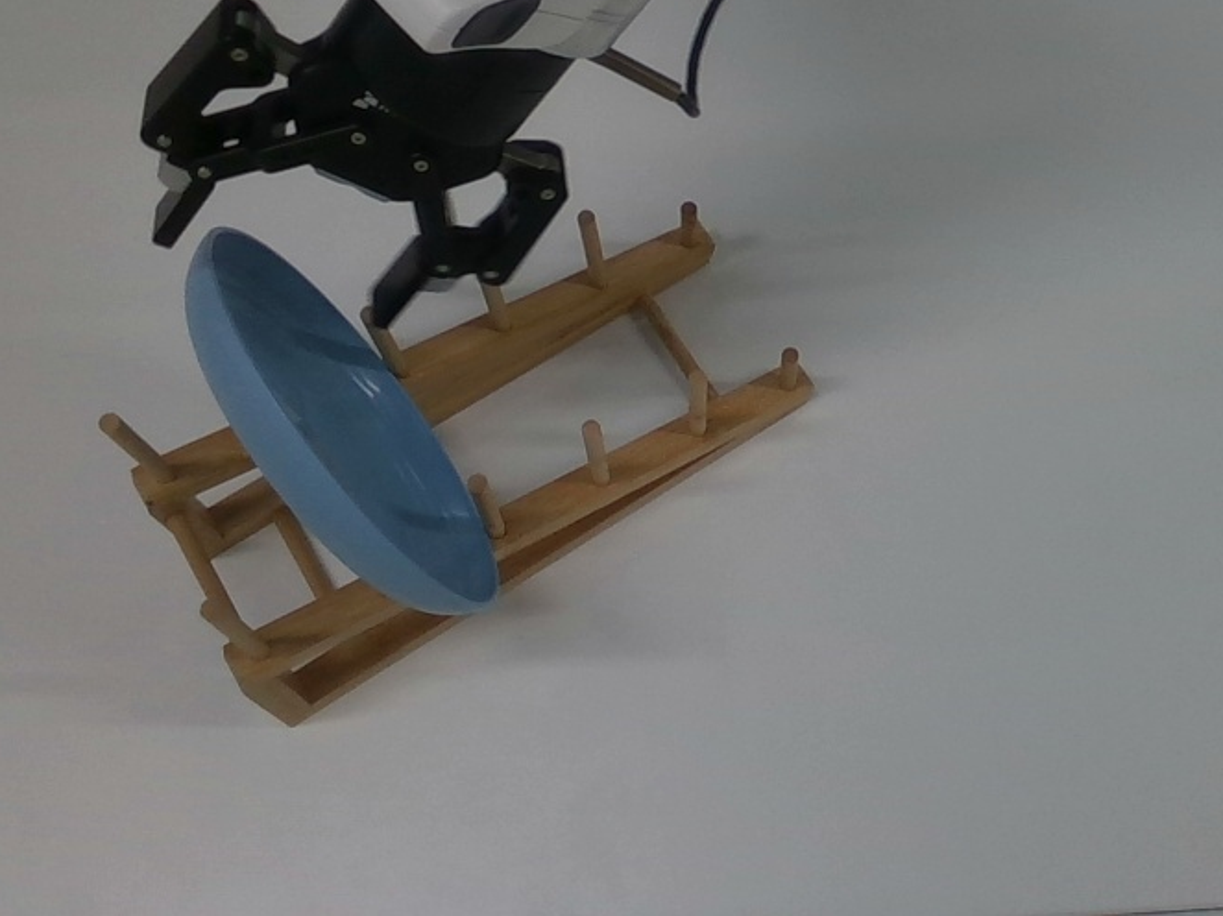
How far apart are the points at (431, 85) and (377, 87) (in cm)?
2.0
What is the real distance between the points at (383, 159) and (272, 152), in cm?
4.0
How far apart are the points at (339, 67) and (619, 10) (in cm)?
10.5
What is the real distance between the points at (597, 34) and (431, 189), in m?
0.101
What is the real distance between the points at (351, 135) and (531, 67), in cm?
7.5
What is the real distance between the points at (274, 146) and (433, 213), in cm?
6.4
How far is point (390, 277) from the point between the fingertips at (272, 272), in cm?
4.5
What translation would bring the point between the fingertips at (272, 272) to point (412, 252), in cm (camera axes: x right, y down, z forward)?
5.3, -0.8, 0.7
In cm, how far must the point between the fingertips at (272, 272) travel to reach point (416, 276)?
5.6
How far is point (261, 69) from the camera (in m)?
0.575
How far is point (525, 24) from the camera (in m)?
0.522
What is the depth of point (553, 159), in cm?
63.5
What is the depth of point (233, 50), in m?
0.558
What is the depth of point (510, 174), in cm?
62.9
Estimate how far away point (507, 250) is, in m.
0.644
